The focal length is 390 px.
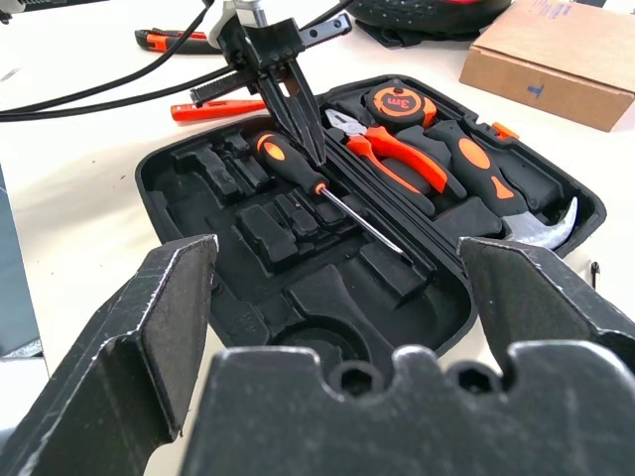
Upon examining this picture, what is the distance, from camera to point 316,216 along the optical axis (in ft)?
0.917

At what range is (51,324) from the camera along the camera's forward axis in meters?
0.239

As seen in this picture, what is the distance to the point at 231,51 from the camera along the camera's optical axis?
0.896 feet

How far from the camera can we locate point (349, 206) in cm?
28.3

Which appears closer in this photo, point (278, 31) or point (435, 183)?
point (278, 31)

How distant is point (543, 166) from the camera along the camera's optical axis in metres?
0.320

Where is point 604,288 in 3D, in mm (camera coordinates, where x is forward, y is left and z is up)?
(276, -201, -37)

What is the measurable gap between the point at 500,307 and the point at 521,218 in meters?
0.230

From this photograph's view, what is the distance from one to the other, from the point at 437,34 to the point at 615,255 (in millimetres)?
371

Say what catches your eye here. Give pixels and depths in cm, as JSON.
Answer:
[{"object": "tape measure", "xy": [397, 101], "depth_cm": 37.0}, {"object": "hammer", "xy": [506, 189], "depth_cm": 29.8}]

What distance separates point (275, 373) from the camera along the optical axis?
47 millimetres

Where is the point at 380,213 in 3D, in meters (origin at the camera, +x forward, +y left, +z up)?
(0.281, -0.046, 0.015)

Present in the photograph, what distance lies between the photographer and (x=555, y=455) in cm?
3.9

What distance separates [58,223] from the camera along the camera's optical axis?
292 millimetres

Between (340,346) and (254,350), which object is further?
(340,346)

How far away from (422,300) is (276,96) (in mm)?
172

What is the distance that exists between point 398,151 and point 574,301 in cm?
27.3

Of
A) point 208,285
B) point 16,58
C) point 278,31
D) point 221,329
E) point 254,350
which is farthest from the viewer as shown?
point 16,58
